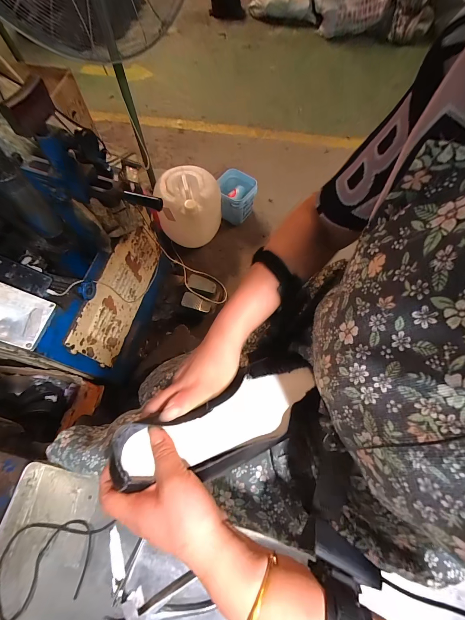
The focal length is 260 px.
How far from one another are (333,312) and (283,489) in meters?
0.250

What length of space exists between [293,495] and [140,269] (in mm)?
934

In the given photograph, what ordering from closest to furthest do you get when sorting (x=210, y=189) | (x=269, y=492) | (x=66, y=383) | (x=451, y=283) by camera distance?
(x=451, y=283), (x=269, y=492), (x=66, y=383), (x=210, y=189)

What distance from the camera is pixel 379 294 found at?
196 millimetres

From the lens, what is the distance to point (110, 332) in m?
0.923

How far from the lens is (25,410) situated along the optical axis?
791mm

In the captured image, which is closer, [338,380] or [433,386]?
[433,386]

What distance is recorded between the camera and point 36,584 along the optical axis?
1.206ft

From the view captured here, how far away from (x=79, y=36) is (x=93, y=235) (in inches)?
27.40

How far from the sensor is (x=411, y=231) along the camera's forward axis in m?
0.183

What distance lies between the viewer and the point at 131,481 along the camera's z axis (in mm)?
257

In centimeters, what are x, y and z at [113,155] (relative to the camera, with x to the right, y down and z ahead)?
(-34.6, -44.8, 76.9)

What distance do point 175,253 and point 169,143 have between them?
3.037 ft

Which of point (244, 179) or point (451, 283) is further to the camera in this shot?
point (244, 179)

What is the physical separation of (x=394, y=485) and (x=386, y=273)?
14.6 cm

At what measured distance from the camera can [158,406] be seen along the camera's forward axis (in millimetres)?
314

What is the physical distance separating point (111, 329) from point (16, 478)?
50.1cm

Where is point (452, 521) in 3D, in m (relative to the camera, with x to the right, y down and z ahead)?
(0.124, 0.118, 0.148)

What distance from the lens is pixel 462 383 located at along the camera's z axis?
0.147 meters

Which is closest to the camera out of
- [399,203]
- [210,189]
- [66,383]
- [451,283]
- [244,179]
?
[451,283]

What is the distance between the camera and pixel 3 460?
0.495 meters

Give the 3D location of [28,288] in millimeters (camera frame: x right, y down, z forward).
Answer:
(-551, -59, 715)

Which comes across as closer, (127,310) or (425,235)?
(425,235)
